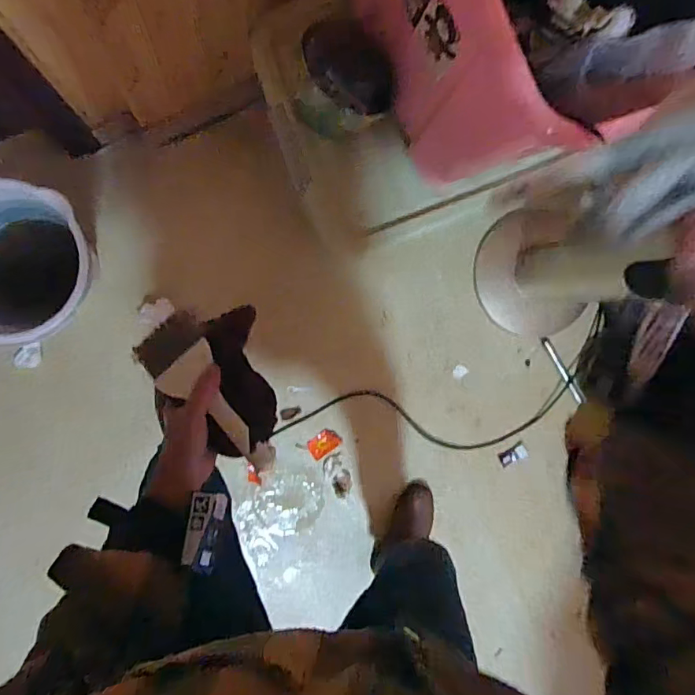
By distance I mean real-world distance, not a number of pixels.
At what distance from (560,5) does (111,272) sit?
3.414 feet

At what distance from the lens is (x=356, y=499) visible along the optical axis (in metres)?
1.211

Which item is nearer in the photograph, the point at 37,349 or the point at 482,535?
the point at 37,349

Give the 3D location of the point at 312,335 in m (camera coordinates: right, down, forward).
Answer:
(-0.087, -0.029, 1.146)

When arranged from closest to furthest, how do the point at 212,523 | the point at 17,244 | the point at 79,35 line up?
the point at 212,523
the point at 79,35
the point at 17,244

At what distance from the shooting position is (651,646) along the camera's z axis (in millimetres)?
290

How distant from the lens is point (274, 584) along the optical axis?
118.6cm

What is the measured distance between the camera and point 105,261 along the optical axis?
111.9 centimetres

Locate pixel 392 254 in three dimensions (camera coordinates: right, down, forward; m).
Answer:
(0.104, -0.227, 1.165)

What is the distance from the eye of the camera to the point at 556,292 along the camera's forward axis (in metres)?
1.199

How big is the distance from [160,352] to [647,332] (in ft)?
1.421

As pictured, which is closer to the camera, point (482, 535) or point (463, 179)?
point (463, 179)

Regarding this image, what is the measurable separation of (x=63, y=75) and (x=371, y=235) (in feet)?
1.883

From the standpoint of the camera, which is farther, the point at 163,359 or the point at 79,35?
the point at 79,35

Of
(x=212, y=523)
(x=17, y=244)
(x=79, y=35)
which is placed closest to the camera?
(x=212, y=523)

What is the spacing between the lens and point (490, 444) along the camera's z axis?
4.131 feet

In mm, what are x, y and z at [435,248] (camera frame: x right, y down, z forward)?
(211, -245, 1188)

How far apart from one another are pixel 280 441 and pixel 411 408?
1.129ft

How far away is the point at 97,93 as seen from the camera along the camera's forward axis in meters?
0.774

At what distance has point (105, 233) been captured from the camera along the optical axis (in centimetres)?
109.9

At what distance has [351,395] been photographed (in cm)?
119.7

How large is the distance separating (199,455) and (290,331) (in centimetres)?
63.6

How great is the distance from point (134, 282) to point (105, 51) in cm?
60.9
